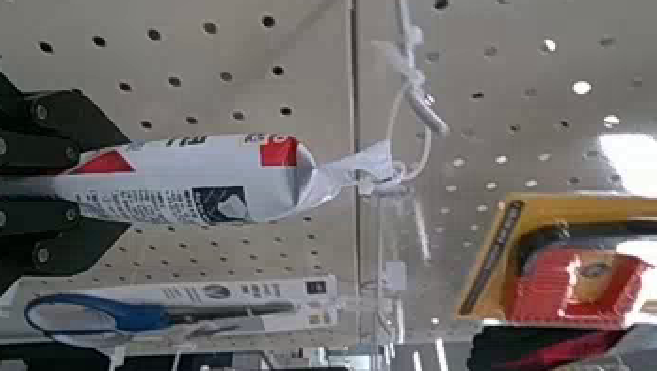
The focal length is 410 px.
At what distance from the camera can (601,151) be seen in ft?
0.925

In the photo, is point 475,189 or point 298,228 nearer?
point 475,189

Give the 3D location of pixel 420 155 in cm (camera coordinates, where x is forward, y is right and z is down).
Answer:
(27.7, 6.1, -2.0)

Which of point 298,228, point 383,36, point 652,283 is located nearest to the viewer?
point 383,36

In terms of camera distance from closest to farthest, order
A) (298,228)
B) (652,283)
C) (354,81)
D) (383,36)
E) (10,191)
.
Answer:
(10,191) < (383,36) < (354,81) < (652,283) < (298,228)

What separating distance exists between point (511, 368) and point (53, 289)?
1.578 feet

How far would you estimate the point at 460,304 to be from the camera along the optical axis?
0.272m

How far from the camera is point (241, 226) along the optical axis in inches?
13.31

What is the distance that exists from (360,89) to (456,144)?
0.080m

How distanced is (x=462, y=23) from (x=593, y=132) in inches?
5.13

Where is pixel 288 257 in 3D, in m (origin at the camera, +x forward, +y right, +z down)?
(0.384, -0.038, 0.068)

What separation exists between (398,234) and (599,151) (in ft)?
0.516

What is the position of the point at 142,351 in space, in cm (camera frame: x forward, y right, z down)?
(61.1, -28.8, 25.7)

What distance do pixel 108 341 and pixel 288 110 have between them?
0.707ft

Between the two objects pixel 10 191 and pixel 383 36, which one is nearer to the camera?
pixel 10 191

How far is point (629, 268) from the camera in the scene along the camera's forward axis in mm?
242

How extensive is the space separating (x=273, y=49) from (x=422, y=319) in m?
0.433

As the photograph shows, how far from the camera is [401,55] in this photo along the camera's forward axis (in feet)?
0.700

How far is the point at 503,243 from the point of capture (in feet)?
0.759

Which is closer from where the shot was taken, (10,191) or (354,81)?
(10,191)

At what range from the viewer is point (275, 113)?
243 mm

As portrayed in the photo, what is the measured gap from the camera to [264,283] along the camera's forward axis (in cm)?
24.6

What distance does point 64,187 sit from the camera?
0.367 ft
